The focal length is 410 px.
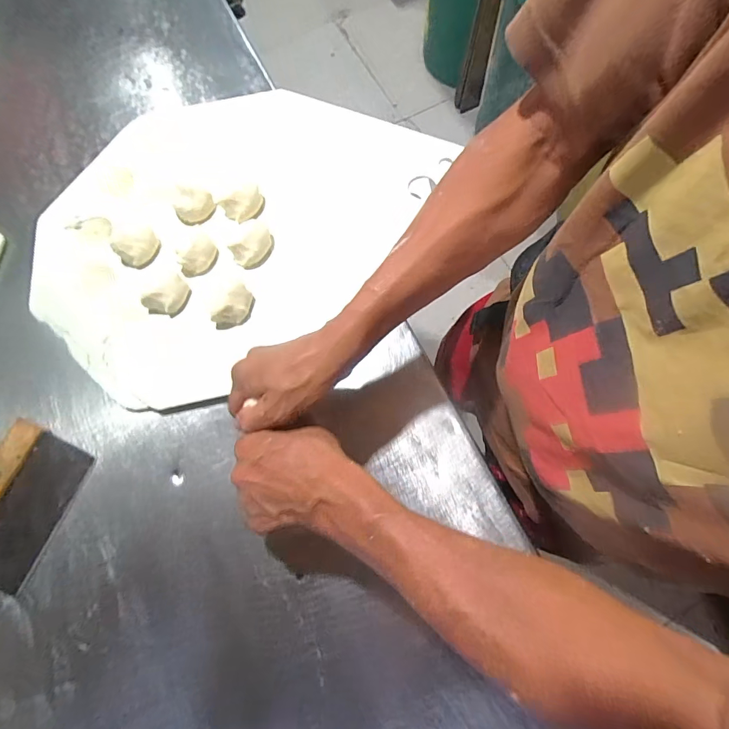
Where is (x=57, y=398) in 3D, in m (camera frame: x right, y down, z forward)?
(-0.326, 0.036, 0.434)

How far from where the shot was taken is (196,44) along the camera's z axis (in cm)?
57.8

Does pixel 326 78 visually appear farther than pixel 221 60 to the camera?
Yes

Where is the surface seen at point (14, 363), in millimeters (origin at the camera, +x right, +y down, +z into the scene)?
(-388, -1, 453)

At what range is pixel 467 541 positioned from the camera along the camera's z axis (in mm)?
261

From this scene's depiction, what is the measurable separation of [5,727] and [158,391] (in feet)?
1.047

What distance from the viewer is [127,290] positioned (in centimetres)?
46.0

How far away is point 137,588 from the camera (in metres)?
0.398

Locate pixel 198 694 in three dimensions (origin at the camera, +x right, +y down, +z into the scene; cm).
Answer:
(-15.1, 30.0, 37.2)

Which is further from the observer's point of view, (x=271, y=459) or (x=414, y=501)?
(x=414, y=501)

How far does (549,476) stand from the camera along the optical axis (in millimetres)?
326

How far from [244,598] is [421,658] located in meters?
0.175

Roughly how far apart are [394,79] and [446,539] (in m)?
1.741

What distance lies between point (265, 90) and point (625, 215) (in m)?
0.530

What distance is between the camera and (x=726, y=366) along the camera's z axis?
7.39 inches

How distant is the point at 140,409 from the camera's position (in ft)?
1.424

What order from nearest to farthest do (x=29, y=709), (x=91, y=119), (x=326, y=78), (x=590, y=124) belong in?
(x=590, y=124)
(x=29, y=709)
(x=91, y=119)
(x=326, y=78)

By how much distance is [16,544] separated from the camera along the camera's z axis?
1.321 feet

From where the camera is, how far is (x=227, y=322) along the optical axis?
0.452m

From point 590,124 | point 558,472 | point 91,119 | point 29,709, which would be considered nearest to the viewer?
point 590,124

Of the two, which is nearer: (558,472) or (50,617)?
(558,472)

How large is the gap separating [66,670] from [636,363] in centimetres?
53.6

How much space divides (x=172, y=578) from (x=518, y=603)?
0.332 m
